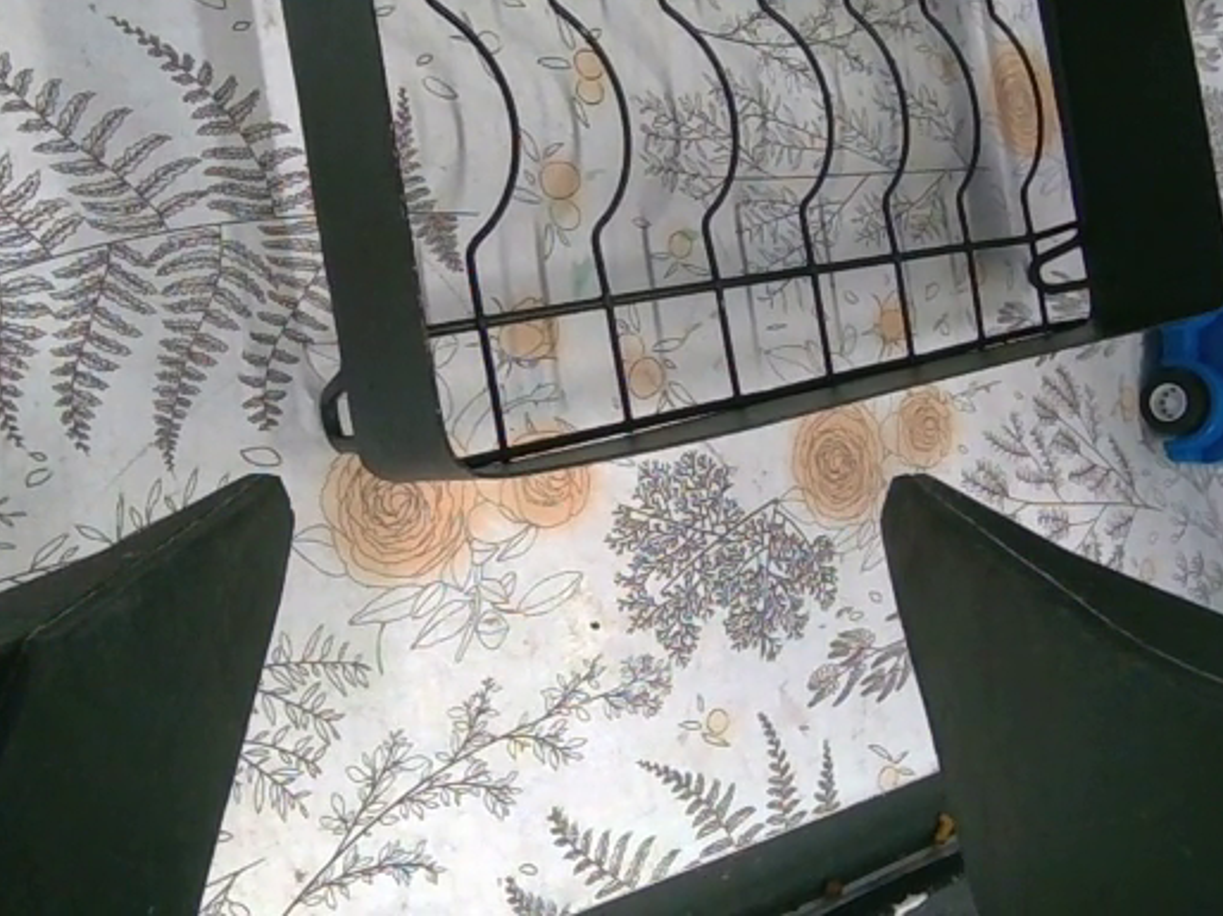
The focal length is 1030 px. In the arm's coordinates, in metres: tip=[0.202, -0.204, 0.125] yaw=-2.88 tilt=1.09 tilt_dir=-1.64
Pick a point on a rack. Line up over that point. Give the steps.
Rack: at (760, 143)
Spot straight below the gripper: (412, 484)
Error right in the image ≈ 0.129 m
Error up in the image ≈ 0.107 m
Image right, in the arm's axes = (cos(yaw), sin(yaw)) = (cos(-2.88), sin(-2.88)) = (-0.966, -0.259)
Image up, in the arm's axes = (-sin(yaw), cos(yaw)) = (0.259, -0.966)
Move = error right × image right + error up × image up = 0.129 × (-0.966, -0.259) + 0.107 × (0.259, -0.966) = (-0.097, -0.137) m
Target = tip + move = (0.202, -0.204) + (-0.097, -0.137) = (0.105, -0.341) m
Distance to move = √((-0.097)² + (-0.137)²) = 0.168 m
Lined up to begin with (within 0.02 m)? 0.168 ≥ 0.02, so no
